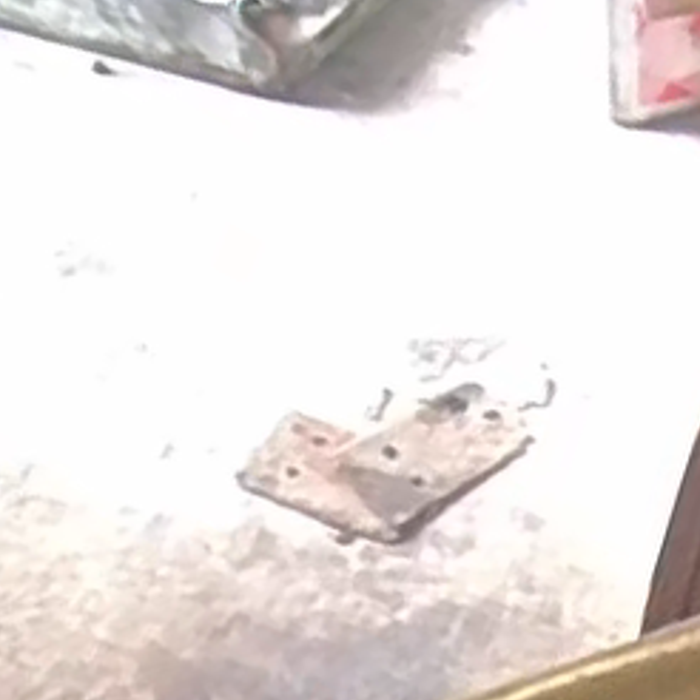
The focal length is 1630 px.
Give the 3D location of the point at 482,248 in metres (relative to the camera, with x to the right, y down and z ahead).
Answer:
(0.104, -0.079, 1.272)

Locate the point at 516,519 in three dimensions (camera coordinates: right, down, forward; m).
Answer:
(0.109, 0.110, 1.080)

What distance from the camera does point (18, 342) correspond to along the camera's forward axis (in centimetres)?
126.4

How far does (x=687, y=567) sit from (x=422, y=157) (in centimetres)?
86.3

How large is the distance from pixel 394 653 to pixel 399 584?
4.9 centimetres

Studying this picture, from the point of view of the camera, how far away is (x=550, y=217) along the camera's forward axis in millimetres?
1287

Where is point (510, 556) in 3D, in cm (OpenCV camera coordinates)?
(10.4, 13.2, 106.5)

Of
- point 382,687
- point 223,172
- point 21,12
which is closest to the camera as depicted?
point 382,687

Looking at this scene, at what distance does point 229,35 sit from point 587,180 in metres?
0.34

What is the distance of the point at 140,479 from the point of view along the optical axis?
1.15 m

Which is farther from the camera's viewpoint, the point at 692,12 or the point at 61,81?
the point at 61,81

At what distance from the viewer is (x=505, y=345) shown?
1.19 metres

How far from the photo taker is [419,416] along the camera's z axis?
1152mm

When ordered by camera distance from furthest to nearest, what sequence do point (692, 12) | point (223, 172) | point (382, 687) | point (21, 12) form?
point (21, 12)
point (223, 172)
point (692, 12)
point (382, 687)

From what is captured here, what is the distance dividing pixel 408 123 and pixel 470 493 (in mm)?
410

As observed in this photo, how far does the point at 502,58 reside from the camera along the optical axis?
4.645 ft

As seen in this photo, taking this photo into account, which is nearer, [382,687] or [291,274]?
[382,687]

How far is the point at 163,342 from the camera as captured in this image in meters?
1.25

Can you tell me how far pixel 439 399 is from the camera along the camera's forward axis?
3.809ft

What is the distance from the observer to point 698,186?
1.31 metres

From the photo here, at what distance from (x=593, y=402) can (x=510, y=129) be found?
1.023ft

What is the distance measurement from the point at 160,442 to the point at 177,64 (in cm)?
44.0

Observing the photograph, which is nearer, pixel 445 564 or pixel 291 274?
pixel 445 564
